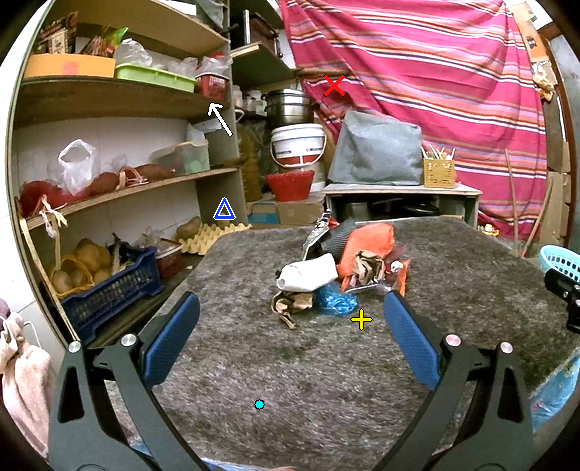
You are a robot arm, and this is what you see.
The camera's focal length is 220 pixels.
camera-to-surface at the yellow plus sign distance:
27cm
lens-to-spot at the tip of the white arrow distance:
76cm
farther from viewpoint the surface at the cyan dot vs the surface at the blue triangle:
the surface at the blue triangle
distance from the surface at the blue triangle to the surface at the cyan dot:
93cm
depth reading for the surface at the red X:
114cm
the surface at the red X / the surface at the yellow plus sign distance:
134cm
